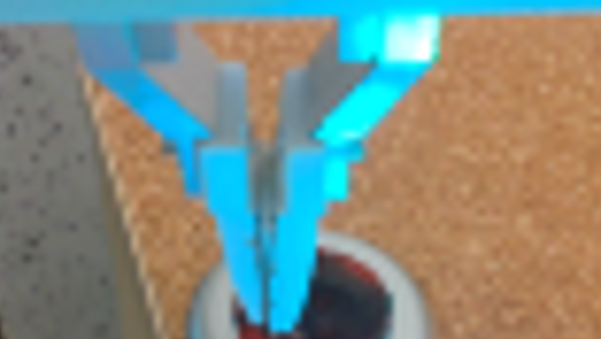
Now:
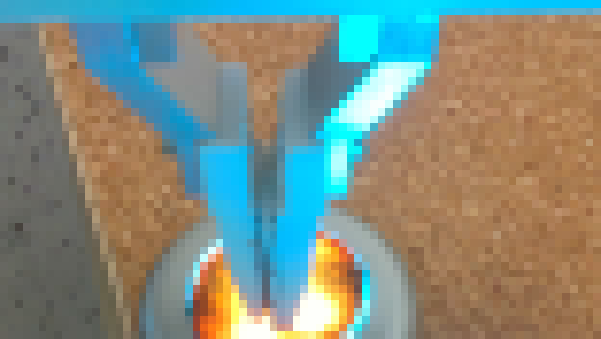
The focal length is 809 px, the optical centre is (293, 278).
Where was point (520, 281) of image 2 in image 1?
[517, 310]
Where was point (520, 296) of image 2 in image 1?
[517, 324]
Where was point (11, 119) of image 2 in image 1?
[30, 141]
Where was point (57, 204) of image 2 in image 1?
[71, 223]
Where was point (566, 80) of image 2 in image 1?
[562, 127]
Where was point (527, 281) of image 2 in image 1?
[524, 310]
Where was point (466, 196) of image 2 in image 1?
[469, 233]
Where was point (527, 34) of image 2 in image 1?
[528, 84]
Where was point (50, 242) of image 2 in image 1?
[62, 261]
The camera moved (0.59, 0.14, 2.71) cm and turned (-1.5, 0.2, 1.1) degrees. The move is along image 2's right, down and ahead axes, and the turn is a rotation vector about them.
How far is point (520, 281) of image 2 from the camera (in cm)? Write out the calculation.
Match in image 1: (517, 310)
Lens distortion: small
Without the rotation = (517, 310) rotated by (1.5, -0.2, -1.1) degrees = (514, 285)
Disparity in x = 514 - 520 = -6 px, too small to triangulate
Depth ~ 24.5 cm
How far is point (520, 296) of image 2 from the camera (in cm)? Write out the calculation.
Match in image 1: (517, 324)
Lens distortion: small
Without the rotation = (517, 324) rotated by (1.5, -0.2, -1.1) degrees = (514, 298)
Disparity in x = 514 - 520 = -6 px, too small to triangulate
Depth ~ 24.1 cm
